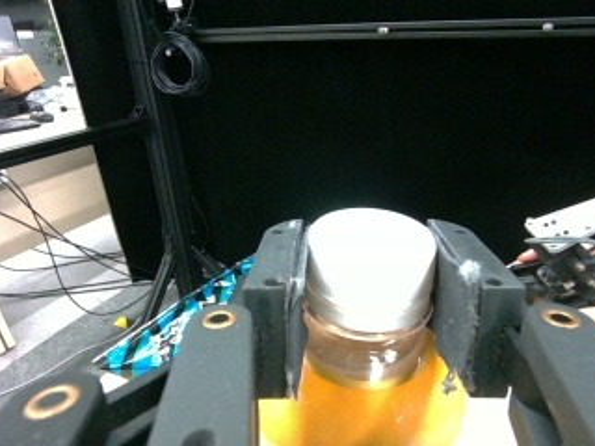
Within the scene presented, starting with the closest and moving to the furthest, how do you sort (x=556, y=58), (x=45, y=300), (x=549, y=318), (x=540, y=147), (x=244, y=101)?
(x=549, y=318) < (x=556, y=58) < (x=540, y=147) < (x=244, y=101) < (x=45, y=300)

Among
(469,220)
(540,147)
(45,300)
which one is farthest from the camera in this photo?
(45,300)

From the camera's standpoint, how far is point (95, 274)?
6.645ft

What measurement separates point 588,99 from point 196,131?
115.7 centimetres

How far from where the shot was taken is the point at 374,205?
1237 mm

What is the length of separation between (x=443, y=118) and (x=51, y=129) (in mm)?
1344

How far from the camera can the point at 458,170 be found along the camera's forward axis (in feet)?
3.553

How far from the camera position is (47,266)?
6.946ft

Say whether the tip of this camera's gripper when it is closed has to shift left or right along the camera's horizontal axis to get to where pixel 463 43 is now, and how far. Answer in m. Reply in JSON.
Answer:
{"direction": "right", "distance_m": 0.391}

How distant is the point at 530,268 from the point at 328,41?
0.913 meters

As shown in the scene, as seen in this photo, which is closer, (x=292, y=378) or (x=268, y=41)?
(x=292, y=378)

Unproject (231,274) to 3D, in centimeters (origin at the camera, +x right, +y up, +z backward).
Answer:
(-5.9, -4.7, -37.5)

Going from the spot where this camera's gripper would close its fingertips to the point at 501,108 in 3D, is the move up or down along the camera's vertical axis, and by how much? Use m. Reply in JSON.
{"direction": "up", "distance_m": 0.297}

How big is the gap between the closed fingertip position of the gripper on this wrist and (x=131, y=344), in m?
0.274

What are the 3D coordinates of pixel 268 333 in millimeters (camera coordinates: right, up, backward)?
(-5, -20, -75)

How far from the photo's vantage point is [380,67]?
106.8cm

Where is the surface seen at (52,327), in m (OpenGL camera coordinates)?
(-0.969, -0.419, -1.692)

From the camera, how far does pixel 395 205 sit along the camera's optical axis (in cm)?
120.8

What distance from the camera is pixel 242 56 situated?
1227 mm

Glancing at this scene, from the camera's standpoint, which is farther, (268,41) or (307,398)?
(268,41)

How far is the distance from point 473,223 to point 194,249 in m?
1.009

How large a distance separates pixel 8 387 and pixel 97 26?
119.5 cm

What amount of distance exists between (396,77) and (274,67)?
1.205 ft

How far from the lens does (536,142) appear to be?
96.9cm

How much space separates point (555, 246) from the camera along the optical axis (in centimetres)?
32.1

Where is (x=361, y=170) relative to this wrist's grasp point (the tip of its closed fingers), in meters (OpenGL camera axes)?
(0.176, 0.168, -1.098)

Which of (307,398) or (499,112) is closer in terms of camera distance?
(307,398)
